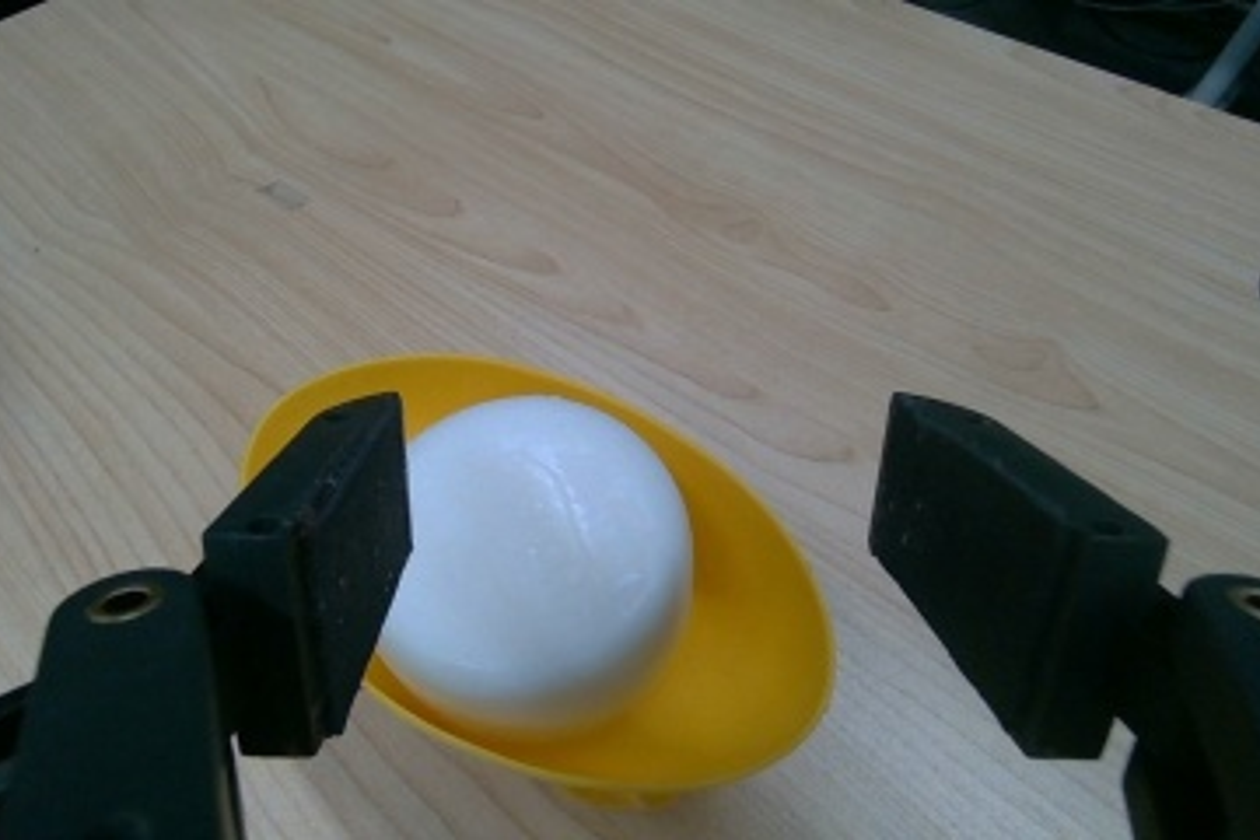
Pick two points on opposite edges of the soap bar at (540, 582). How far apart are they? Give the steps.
Real size ≈ 6.3 cm
Endpoints: (518, 733), (568, 401)
Size in pixels = √((568 - 518)² + (733 - 401)²) = 336 px
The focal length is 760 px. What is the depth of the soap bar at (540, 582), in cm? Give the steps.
Depth = focal length · real size / size in pixels = 760 · 6.3 / 336 = 14.2 cm
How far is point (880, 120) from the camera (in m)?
0.305
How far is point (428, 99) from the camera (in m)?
0.328
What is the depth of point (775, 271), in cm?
26.1
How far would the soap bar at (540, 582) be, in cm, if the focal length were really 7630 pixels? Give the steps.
Depth = focal length · real size / size in pixels = 7630 · 6.3 / 336 = 143.1 cm
